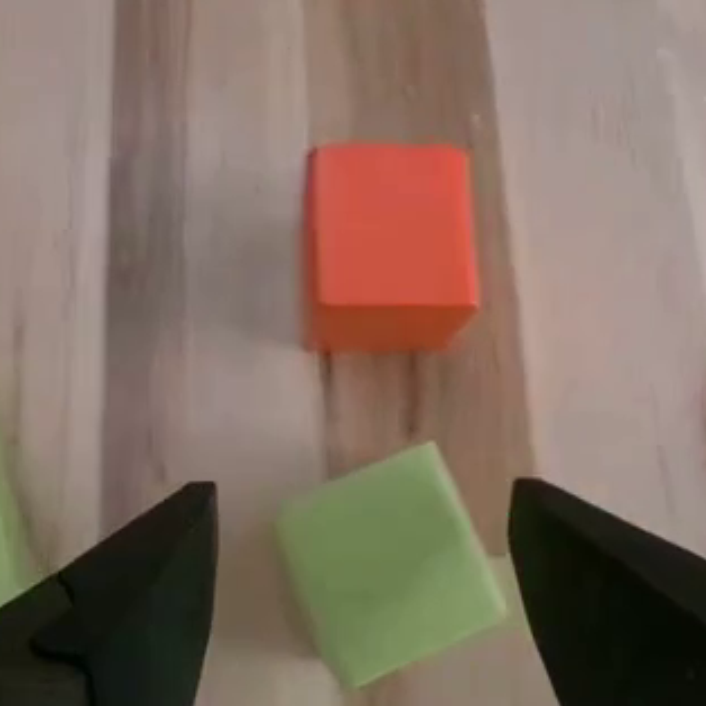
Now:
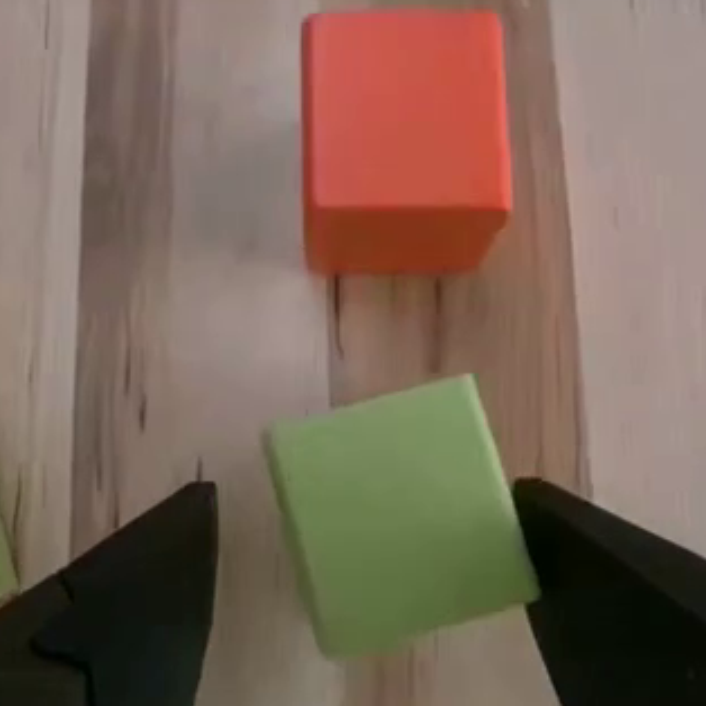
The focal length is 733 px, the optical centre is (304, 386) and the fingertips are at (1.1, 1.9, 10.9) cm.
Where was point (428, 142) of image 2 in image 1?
[411, 252]
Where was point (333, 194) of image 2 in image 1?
[335, 295]
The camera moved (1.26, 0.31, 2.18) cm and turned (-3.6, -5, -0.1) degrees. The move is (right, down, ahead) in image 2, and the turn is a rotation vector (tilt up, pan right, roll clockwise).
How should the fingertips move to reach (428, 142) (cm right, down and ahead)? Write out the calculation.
Same point in image 1: (411, 252)
Lens distortion: small
Without the rotation = (411, 252) rotated by (3.6, 5, 0.1) degrees = (480, 201)
Parallax in y = 201 - 142 = 59 px
Pixels from centre = 201 - 386 = -185 px
Depth = (focal length * move down - pixels from centre * move ahead) / parallax = (733 * 0.31 - (-185) * 2.18) / 59 = (227.23 - (-403.3)) / 59 = 630.53 / 59 = 10.7 cm
Right of the camera = (x - centre x) * depth / focal length = (428 - 304) * 10.7 / 733 = 1.8 cm
Down from the camera = (y - centre y) * depth / focal length = (142 - 386) * 10.7 / 733 = -3.6 cm
From the fingertips = (right, down, depth) - fingertips = (1.8, -3.6, 10.7) - (1.1, 1.9, 10.9) = (0.7, -5.5, -0.2) cm
Would the fingertips close on that exact spot? no
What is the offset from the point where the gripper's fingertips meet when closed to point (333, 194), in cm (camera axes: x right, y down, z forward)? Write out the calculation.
Same point in image 1: (335, 295)
Lens distortion: small
Without the rotation = (335, 295) rotated by (3.6, 5, 0.1) degrees = (400, 247)
Parallax in x = 400 - 333 = 67 px
Pixels from centre = 400 - 304 = 96 px
Depth = (focal length * move right - pixels from centre * move ahead) / parallax = (733 * 1.26 - 96 * 2.18) / 67 = (923.58 - 209.28) / 67 = 714.3 / 67 = 10.7 cm
Right of the camera = (x - centre x) * depth / focal length = (333 - 304) * 10.7 / 733 = 0.4 cm
Down from the camera = (y - centre y) * depth / focal length = (194 - 386) * 10.7 / 733 = -2.8 cm
From the fingertips = (right, down, depth) - fingertips = (0.4, -2.8, 10.7) - (1.1, 1.9, 10.9) = (-0.7, -4.7, -0.2) cm
Would the fingertips close on that exact spot? no
